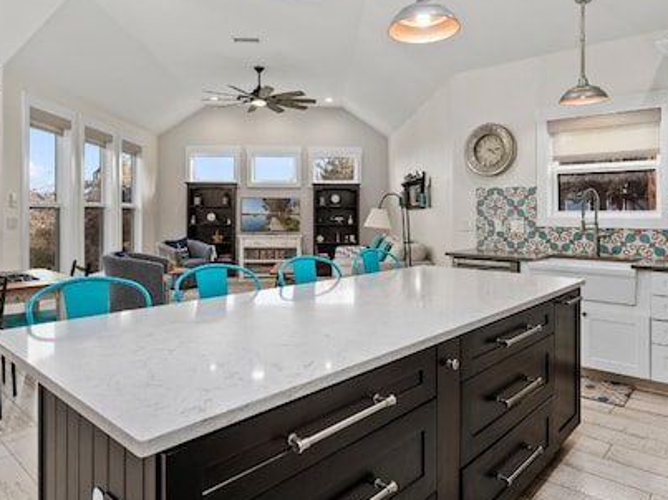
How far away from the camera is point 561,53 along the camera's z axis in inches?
161

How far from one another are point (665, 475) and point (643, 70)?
296 cm

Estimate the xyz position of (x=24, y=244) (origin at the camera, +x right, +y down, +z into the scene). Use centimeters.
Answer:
(-300, -7, 477)

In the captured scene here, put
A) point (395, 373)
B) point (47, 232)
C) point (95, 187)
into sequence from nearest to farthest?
point (395, 373)
point (47, 232)
point (95, 187)

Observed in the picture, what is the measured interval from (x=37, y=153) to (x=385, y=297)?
15.8 ft

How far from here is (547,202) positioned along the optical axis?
427 cm

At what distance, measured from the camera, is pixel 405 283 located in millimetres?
2462

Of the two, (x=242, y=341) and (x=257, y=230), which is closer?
(x=242, y=341)

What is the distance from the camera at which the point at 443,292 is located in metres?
2.17

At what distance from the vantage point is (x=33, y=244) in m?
5.24

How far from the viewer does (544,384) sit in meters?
2.12

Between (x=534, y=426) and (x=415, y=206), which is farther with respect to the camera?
(x=415, y=206)

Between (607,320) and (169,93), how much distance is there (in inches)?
242

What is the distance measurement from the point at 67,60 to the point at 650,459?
5771 millimetres

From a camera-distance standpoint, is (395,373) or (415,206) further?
(415,206)

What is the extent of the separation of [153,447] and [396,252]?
5584 millimetres

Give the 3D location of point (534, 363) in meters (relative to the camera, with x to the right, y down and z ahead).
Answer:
(0.84, 0.47, 2.01)

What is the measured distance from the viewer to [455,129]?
16.0ft

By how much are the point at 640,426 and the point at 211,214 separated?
23.5ft

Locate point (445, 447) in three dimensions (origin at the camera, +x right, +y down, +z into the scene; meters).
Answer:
(0.34, 0.60, 1.49)

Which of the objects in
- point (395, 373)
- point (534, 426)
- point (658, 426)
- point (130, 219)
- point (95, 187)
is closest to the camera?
point (395, 373)

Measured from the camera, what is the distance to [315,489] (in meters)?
1.10

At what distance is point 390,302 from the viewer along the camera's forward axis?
76.7 inches
